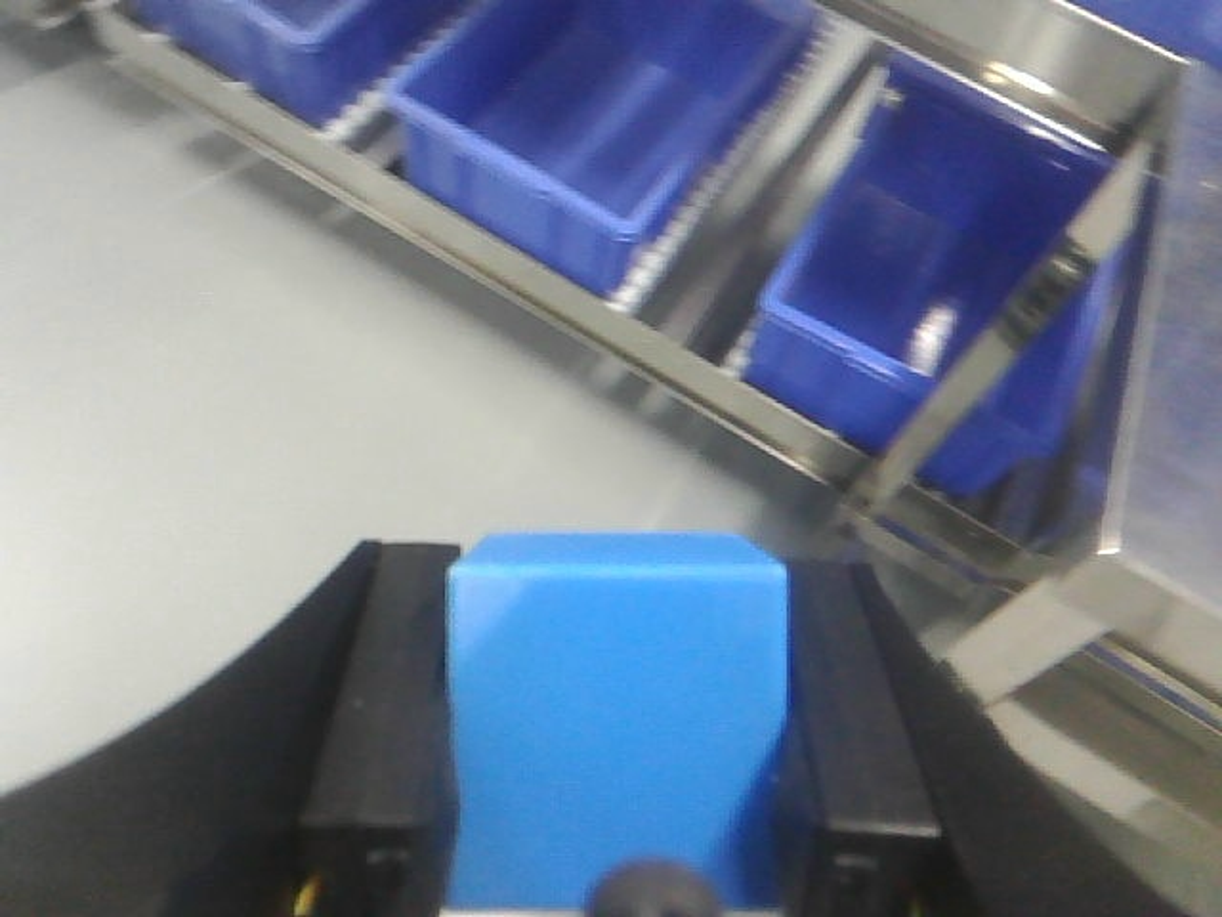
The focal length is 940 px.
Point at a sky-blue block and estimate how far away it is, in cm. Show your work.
Position in the image: (617, 660)
Edge pixels: (455, 722), (784, 719)
Apparent size = √((784 − 455)² + (722 − 719)²) = 329 px
Physical size ≈ 3.5 cm
Distance = focal length × physical size / apparent size = 940 × 3.5 / 329 = 10.0 cm
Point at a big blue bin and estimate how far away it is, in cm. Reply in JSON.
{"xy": [562, 123], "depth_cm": 148.3}
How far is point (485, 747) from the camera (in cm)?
10.1
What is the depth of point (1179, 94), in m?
0.68
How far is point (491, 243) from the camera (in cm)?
124.7
